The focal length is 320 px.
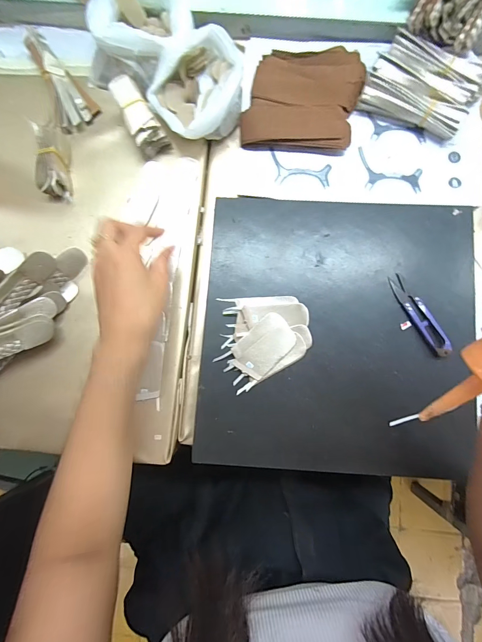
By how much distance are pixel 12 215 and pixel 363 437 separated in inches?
19.32

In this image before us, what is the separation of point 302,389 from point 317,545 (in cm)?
17.4

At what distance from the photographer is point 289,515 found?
0.37m

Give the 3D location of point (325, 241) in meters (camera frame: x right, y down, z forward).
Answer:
(0.098, -0.092, 0.366)

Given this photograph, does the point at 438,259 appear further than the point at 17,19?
No

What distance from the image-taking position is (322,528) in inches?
14.42

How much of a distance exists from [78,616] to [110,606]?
4.9 cm

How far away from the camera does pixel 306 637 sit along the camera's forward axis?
200mm

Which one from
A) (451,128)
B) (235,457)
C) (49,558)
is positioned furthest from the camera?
(451,128)

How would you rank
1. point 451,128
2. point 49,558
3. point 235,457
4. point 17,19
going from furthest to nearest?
point 17,19, point 451,128, point 235,457, point 49,558

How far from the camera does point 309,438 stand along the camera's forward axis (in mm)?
341

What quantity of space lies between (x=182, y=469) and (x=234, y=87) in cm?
49.3

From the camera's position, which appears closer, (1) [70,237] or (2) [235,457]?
(2) [235,457]

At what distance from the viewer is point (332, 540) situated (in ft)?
1.19

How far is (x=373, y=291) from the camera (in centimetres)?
35.7

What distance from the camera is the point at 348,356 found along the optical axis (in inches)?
13.90

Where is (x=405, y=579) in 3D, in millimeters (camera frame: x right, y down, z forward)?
(200, 314, 383)

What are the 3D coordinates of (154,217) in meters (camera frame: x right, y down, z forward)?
(-0.107, -0.128, 0.390)

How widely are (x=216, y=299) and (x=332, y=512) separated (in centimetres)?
29.5

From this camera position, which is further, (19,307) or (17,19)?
(17,19)

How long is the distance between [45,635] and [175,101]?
1.694 feet

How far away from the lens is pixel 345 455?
0.34 meters

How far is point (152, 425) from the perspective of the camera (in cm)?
36.0
